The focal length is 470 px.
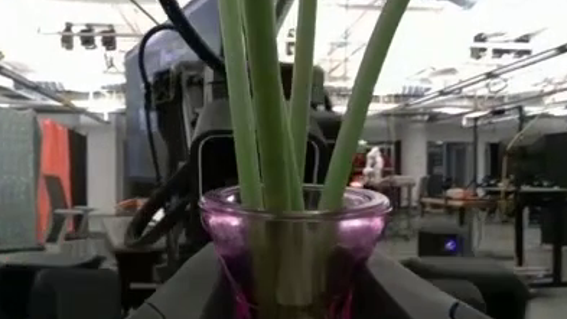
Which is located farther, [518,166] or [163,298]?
[518,166]

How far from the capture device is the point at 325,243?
8.5 cm

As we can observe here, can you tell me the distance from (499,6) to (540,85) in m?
0.949

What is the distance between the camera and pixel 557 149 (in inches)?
170.97

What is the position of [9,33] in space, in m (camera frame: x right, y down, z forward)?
(-2.682, -1.231, 4.385)

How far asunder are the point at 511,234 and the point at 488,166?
0.752 m

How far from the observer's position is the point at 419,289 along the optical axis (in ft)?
0.263

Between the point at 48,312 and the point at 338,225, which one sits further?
the point at 48,312

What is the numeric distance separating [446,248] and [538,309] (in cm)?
116.0

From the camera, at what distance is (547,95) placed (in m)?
5.065

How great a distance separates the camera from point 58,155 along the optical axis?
14.534 ft

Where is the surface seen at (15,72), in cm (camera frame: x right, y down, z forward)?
(-262.4, -85.0, 437.3)

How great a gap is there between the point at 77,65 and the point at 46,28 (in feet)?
1.475

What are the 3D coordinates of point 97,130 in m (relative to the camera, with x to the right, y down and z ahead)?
(-2.058, -0.319, 5.009)

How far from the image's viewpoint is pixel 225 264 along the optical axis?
8.9 cm

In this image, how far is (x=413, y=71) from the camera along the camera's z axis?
5.188m

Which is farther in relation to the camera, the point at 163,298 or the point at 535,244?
the point at 535,244

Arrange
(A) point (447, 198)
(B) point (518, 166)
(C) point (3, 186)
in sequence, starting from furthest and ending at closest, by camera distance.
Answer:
(A) point (447, 198)
(B) point (518, 166)
(C) point (3, 186)

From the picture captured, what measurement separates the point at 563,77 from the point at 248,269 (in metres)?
5.696

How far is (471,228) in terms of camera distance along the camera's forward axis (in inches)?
187.24

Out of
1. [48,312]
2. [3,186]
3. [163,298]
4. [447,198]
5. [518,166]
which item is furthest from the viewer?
[447,198]

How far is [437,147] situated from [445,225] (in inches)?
38.76

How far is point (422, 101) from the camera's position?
5374mm
